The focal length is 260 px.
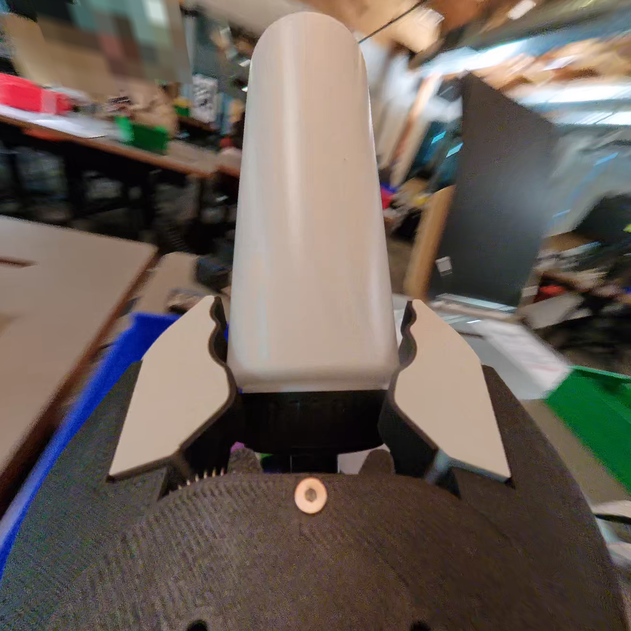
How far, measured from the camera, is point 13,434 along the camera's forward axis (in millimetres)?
262

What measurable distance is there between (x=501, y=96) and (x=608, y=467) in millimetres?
758

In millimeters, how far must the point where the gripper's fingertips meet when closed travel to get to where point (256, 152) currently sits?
72

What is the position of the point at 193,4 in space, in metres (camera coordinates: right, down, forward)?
(-1.976, -5.040, 4.285)

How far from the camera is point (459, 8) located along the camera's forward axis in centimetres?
391.7

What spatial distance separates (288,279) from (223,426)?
54 millimetres

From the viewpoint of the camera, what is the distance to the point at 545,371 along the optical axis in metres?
0.76

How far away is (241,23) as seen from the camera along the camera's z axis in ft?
15.23

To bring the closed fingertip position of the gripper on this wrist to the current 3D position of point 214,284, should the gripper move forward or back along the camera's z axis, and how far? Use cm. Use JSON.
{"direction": "forward", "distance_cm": 41.1}

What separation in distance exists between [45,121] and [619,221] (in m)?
4.75

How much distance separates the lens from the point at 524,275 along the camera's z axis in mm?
600

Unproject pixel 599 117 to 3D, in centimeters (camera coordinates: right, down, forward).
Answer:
(489.3, -340.4, 455.9)

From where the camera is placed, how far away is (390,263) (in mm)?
3645

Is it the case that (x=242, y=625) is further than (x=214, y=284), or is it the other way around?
(x=214, y=284)

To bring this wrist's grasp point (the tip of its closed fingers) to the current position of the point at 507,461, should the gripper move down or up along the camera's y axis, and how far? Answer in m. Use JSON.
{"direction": "down", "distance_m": 0.042}

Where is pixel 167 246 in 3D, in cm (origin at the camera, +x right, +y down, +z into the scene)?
(-113.0, -52.8, 202.0)

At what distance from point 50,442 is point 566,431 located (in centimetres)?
87.2

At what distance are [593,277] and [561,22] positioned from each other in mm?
2710

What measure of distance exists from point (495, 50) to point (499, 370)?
4.95m

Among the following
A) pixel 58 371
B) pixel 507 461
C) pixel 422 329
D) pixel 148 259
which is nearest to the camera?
pixel 507 461

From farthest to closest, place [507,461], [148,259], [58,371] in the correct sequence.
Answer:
[148,259], [58,371], [507,461]

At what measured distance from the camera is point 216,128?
278.3 cm

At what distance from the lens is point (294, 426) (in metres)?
0.09

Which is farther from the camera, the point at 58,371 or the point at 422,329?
the point at 58,371

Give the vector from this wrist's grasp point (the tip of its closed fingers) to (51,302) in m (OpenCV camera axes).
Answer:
(-0.406, -0.011, 0.264)

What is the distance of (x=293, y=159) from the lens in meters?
0.11

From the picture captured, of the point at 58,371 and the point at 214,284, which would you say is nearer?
the point at 58,371
